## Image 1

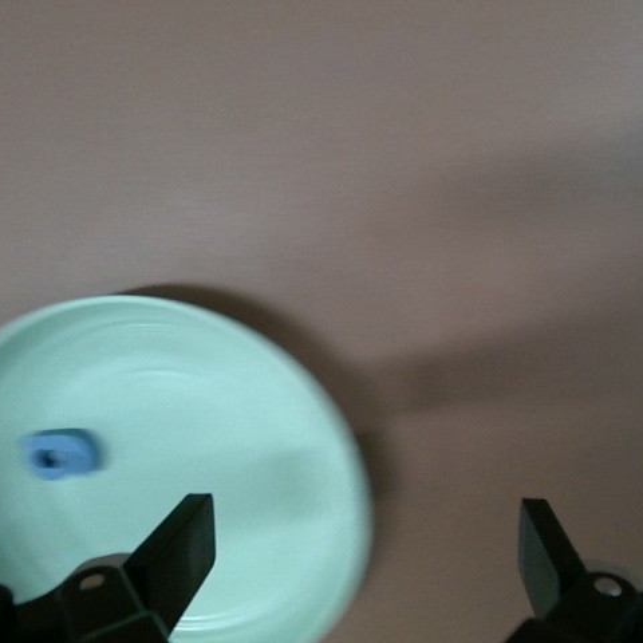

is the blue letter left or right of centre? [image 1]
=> Left.
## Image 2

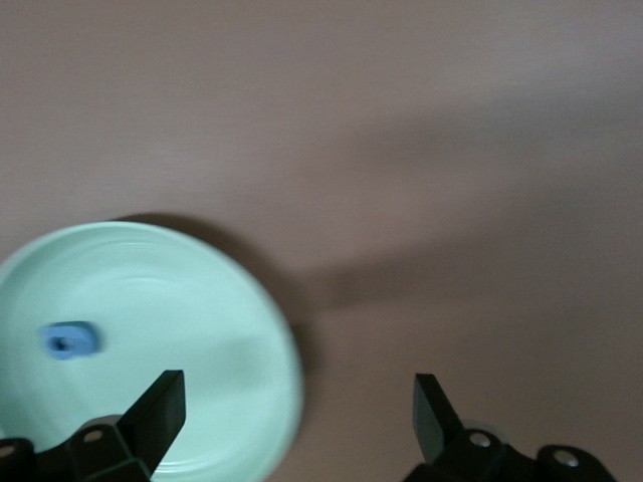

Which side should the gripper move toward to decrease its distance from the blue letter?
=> Left.
